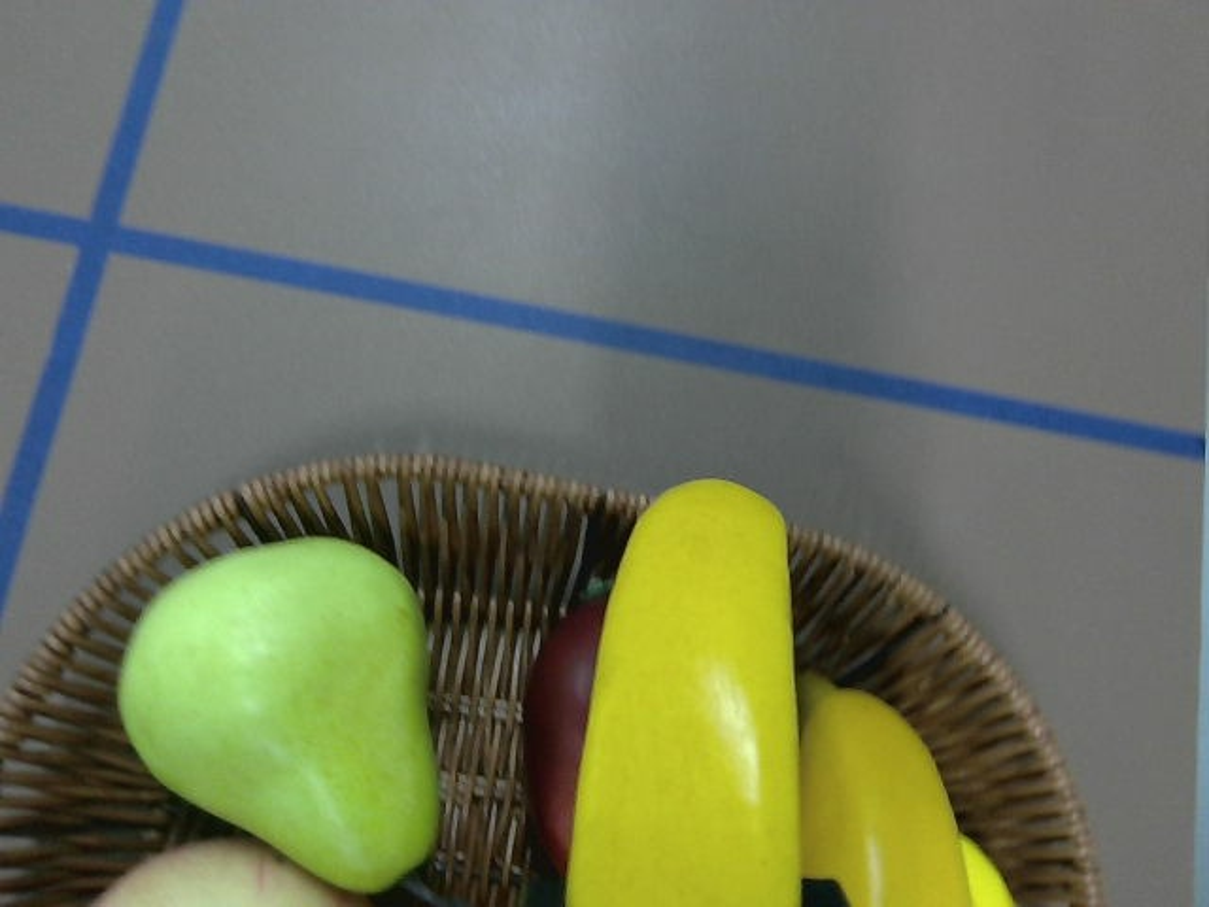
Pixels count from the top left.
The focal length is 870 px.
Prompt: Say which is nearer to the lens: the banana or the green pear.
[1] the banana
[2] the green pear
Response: [1] the banana

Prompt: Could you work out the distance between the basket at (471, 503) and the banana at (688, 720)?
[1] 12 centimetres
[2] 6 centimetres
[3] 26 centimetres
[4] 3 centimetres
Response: [1] 12 centimetres

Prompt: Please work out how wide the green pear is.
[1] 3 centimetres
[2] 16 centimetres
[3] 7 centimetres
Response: [3] 7 centimetres

